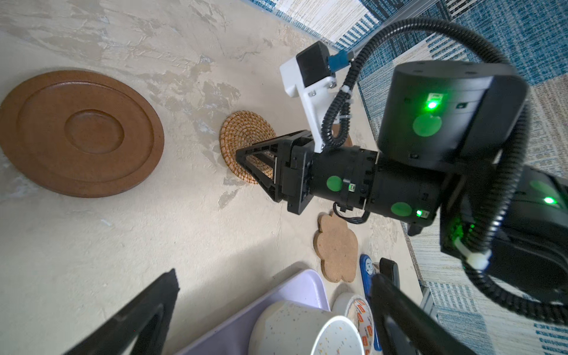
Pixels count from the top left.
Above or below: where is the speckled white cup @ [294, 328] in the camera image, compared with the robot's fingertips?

below

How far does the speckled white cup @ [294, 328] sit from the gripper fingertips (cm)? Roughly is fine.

13

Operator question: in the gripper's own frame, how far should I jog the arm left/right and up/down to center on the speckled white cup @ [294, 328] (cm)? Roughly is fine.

right 2; down 12

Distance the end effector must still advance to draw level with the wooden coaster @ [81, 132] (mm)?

111

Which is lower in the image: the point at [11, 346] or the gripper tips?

the point at [11, 346]

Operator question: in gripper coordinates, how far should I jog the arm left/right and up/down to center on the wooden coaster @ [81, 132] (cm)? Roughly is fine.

left 17; up 4

